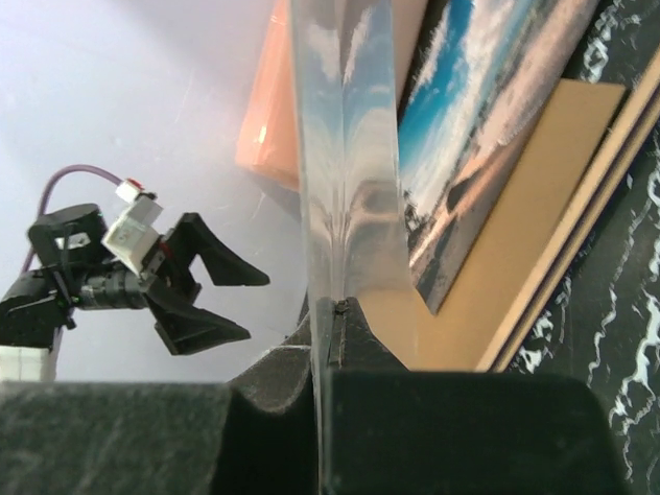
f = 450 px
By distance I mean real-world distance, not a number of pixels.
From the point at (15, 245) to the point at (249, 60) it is 52.4 cm.
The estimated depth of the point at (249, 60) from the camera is 84.8 cm.
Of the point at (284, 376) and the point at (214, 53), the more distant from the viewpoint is the point at (214, 53).
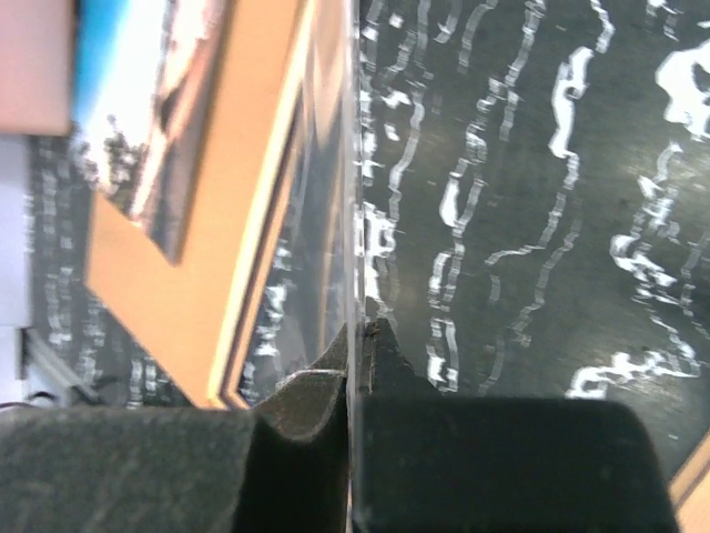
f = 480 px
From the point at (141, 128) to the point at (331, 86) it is 27.9 cm.
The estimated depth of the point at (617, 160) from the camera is 22.0 cm.
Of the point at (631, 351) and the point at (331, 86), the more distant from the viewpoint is the point at (331, 86).
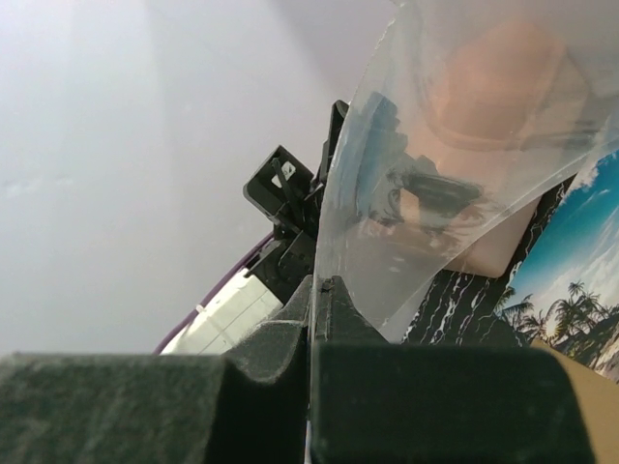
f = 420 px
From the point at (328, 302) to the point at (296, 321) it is 1.7 cm.
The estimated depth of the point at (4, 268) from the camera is 67.9 cm.
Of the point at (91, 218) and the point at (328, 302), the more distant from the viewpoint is the point at (91, 218).
